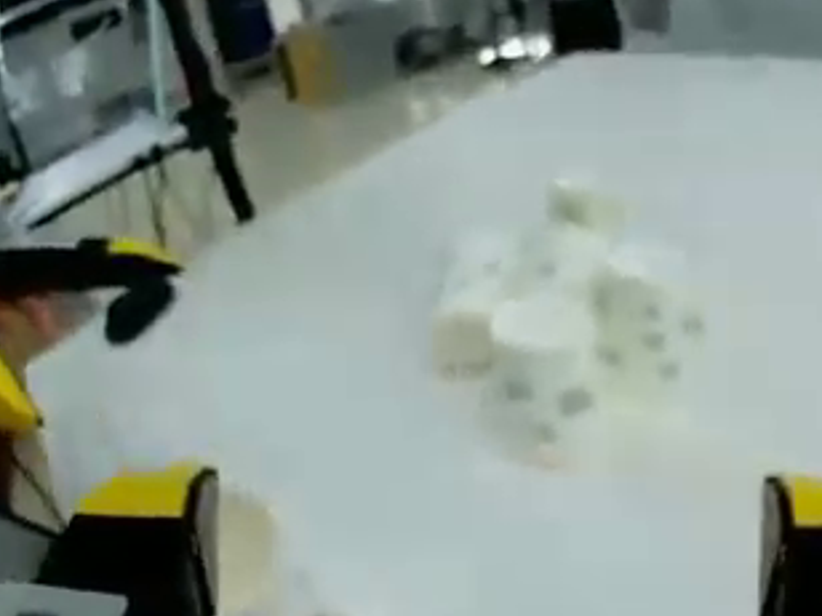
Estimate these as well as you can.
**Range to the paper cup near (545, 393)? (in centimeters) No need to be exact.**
26

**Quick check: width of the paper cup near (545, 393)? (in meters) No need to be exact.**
0.05

